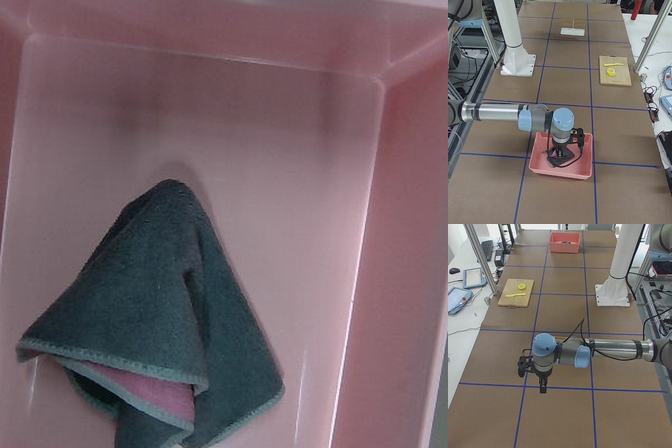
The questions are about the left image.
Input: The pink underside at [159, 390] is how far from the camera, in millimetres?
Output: About 277 millimetres.
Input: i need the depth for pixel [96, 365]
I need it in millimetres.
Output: 275 millimetres from the camera.
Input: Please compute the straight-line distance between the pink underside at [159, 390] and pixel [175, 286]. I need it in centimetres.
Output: My estimate is 5.6 centimetres.
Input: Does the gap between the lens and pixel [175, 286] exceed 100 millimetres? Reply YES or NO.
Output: YES.
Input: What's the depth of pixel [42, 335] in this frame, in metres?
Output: 0.274 metres from the camera.
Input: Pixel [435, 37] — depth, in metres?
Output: Its depth is about 0.246 metres.
